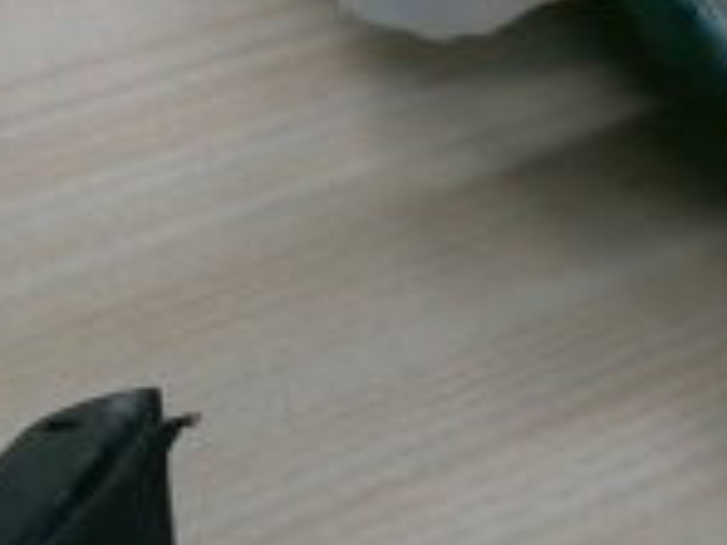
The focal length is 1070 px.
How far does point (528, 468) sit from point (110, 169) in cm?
8.8

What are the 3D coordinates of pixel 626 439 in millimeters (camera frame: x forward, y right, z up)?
(165, 42, -27)

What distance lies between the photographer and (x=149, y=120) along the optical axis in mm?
196

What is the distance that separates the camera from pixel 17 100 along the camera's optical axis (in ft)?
0.65

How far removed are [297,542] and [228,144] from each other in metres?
0.07

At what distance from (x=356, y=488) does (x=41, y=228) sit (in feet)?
0.23

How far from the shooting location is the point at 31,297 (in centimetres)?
17.8

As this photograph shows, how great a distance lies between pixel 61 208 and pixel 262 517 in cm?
6.5

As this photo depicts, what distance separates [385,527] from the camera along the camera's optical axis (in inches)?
6.22

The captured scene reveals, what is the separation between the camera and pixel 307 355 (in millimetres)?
172

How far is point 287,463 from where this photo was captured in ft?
0.54

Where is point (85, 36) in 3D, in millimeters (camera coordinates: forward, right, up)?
(205, -50, 43)

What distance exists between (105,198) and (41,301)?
22mm

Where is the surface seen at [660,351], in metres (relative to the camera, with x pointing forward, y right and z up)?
(0.173, 0.049, -0.013)

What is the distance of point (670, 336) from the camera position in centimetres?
17.5

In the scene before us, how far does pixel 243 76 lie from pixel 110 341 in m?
0.06

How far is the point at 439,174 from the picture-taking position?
0.624 feet

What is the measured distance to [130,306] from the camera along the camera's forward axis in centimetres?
17.7
